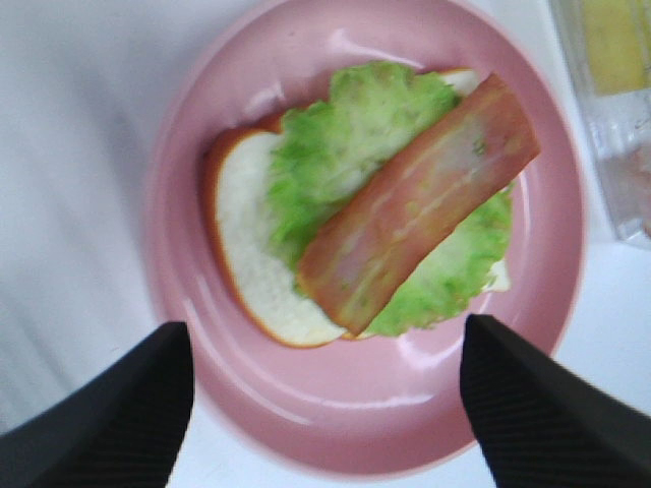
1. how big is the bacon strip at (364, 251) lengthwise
From one end to the other, the bacon strip at (364, 251) is roughly 12.4 centimetres.
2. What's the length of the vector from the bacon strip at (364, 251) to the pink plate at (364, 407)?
The segment joining the bacon strip at (364, 251) and the pink plate at (364, 407) has a length of 8.3 centimetres.
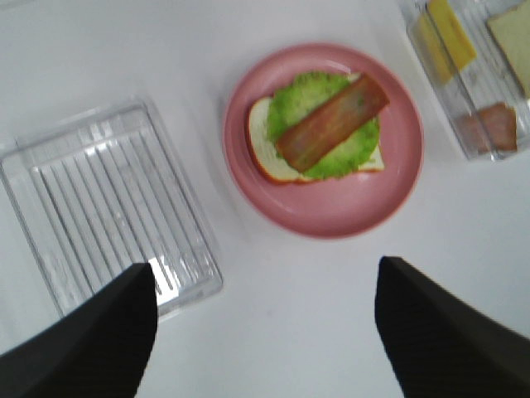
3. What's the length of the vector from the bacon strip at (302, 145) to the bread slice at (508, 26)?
The segment joining the bacon strip at (302, 145) and the bread slice at (508, 26) has a length of 28.2 centimetres.
